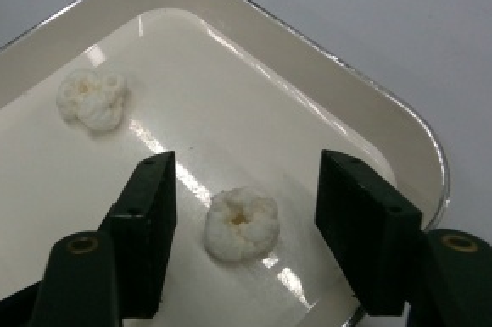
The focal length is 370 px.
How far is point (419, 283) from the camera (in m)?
0.064
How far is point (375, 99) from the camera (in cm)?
11.9
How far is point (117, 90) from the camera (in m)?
0.136
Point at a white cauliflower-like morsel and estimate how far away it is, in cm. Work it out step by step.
Pixel: (243, 224)
Edge pixels: (206, 223), (279, 223)
Apparent size = 279 − 206 = 73 px
True size ≈ 2.1 cm
Depth = focal length × true size ÷ apparent size = 370 × 2.1 ÷ 73 = 10.6 cm
